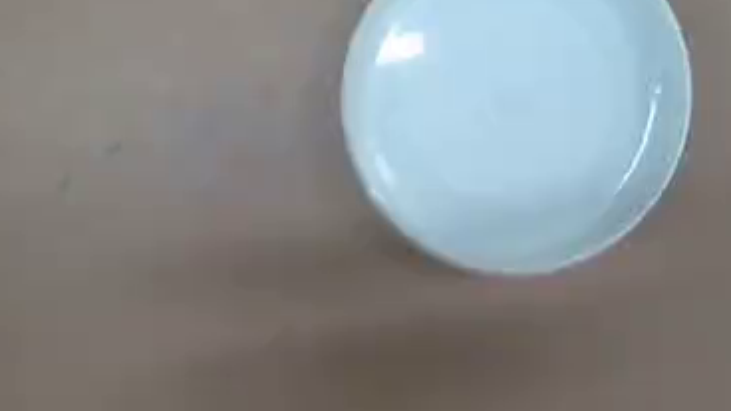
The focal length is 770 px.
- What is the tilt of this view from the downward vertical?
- About 6 deg
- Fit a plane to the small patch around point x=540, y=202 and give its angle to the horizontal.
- About 4 deg
